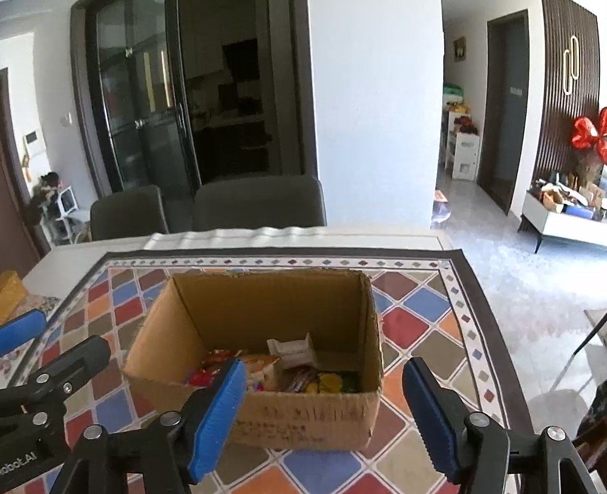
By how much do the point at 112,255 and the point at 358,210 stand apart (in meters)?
1.17

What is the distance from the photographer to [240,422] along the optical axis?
0.23m

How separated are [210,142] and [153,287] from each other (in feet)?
10.61

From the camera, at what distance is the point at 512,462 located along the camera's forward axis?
49 mm

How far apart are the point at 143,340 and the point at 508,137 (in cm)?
338.6

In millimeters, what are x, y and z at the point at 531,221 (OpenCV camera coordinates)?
(1828, -271, 1800)

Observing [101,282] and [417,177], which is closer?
[101,282]

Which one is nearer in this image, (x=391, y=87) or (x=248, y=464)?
(x=248, y=464)

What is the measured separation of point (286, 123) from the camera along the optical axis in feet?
4.87

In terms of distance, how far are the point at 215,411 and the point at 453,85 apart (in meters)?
4.44

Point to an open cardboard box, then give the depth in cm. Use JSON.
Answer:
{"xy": [302, 422], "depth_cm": 21.3}

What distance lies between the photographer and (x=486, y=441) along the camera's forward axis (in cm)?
5.3

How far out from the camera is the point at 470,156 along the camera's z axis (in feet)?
9.73

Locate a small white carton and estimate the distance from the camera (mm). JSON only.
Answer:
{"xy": [292, 349], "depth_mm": 346}

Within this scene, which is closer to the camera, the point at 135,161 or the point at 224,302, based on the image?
the point at 224,302

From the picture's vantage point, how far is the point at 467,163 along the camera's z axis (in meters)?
3.03

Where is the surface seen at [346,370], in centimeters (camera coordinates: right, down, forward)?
(5.5, 16.0, 35.0)

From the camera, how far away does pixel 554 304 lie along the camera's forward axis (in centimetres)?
128.9

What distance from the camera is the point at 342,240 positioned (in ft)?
2.15
